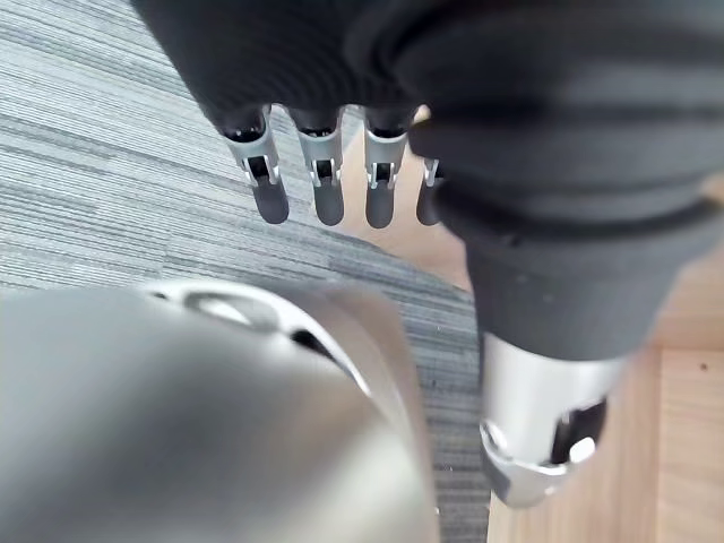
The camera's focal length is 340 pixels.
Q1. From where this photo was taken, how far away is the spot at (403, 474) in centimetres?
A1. About 11.1 centimetres.

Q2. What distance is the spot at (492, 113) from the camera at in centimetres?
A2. It's 3.8 centimetres away.

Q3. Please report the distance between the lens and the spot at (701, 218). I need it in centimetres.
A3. Somewhere near 4.1 centimetres.

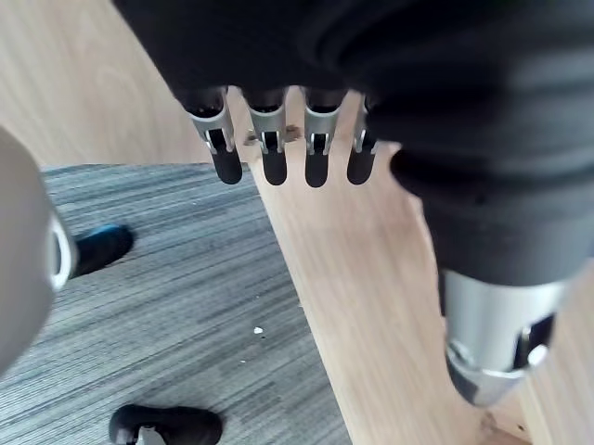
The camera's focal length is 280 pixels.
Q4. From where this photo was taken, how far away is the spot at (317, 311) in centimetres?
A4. About 58.7 centimetres.

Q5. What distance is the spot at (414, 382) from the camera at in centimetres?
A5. It's 63.8 centimetres away.

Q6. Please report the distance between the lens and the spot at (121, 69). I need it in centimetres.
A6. Somewhere near 27.7 centimetres.

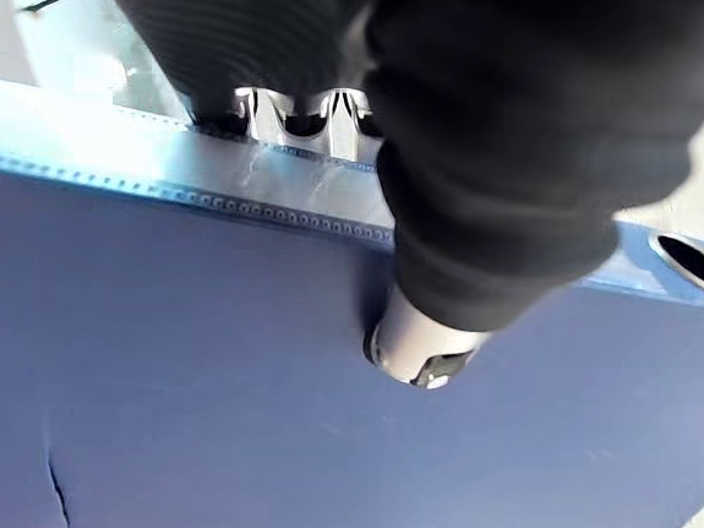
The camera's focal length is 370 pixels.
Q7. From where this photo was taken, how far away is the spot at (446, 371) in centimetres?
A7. About 8.6 centimetres.

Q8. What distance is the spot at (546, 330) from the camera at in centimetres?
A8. It's 9.8 centimetres away.

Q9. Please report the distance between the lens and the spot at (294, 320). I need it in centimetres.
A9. Somewhere near 9.0 centimetres.

